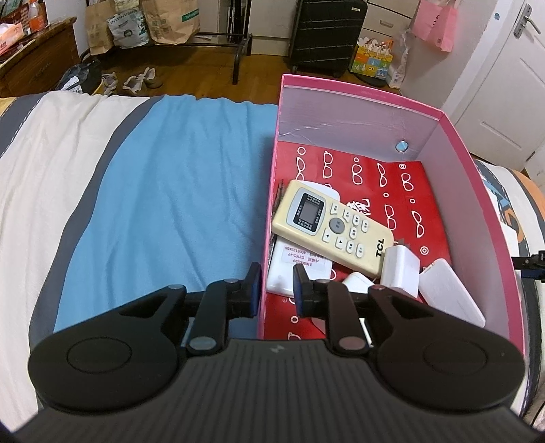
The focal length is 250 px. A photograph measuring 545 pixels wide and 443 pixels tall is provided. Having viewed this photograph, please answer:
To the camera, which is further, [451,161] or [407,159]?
[407,159]

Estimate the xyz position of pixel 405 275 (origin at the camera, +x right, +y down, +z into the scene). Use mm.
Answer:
(112, 55, 195)

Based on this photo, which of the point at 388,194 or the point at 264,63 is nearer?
the point at 388,194

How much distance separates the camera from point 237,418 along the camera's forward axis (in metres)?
0.037

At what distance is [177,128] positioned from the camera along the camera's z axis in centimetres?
32.6

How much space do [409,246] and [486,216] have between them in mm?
89

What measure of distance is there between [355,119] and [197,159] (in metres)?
0.196

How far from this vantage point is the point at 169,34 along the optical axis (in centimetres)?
97.8

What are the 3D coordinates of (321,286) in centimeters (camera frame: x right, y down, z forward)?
(1.9, 3.0, 10.0)

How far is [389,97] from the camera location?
0.820 feet

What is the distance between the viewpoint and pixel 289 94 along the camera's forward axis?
0.843 ft

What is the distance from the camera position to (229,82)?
1.166 m

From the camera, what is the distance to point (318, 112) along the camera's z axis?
0.904ft

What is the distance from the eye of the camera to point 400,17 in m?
1.124

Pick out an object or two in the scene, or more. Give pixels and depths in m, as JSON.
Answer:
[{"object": "white power bank", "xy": [450, 293], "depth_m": 0.181}, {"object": "black suitcase", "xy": [329, 34], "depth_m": 1.106}, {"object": "white charger", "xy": [399, 268], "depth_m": 0.197}, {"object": "pink box", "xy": [470, 170], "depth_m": 0.207}, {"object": "cream TCL remote", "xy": [332, 227], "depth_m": 0.222}]

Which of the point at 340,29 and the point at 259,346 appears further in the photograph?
the point at 340,29

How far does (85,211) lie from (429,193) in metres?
0.415

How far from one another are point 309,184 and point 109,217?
22.5cm
